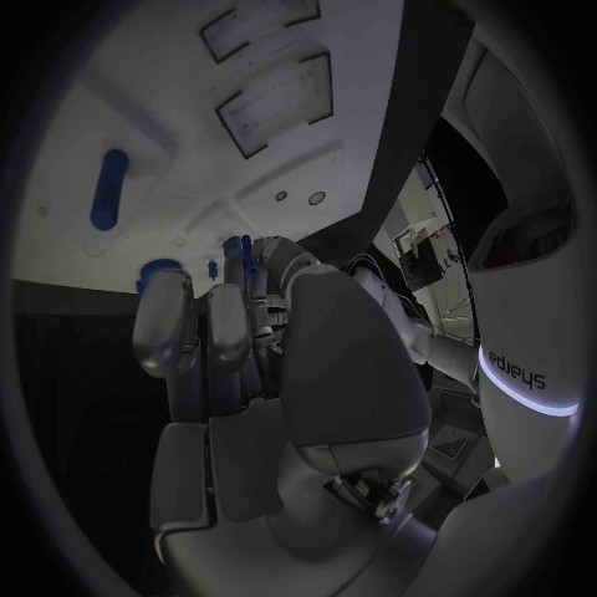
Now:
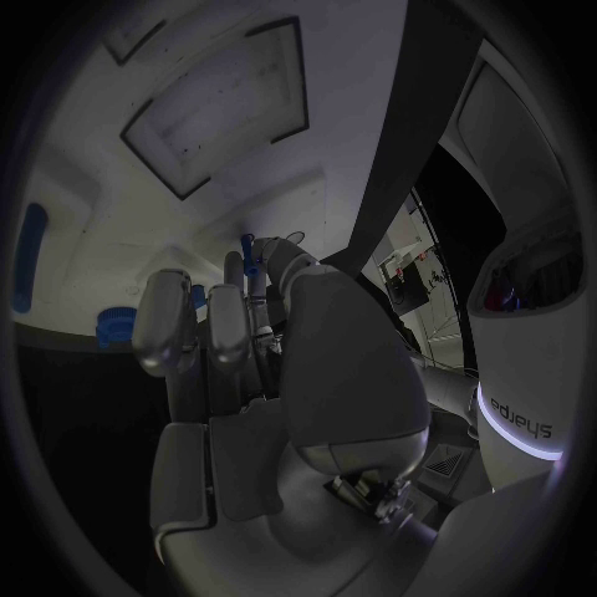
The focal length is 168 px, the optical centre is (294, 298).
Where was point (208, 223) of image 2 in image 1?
[253, 181]
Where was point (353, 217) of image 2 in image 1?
[366, 182]
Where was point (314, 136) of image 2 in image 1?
[336, 119]
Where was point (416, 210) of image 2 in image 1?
[432, 186]
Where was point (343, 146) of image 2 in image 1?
[357, 125]
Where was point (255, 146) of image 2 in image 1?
[298, 125]
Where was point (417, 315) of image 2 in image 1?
[430, 291]
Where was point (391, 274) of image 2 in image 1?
[405, 249]
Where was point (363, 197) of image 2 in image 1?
[374, 165]
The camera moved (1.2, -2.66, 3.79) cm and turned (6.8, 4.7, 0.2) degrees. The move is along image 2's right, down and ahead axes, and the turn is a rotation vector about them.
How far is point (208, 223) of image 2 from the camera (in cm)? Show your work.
In image 1: (253, 181)
Lens distortion: too large to triangulate
Estimated depth ≈ 10.9 cm
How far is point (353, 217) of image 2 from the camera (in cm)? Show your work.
In image 1: (366, 182)
Lens distortion: too large to triangulate
Estimated depth ≈ 18.5 cm
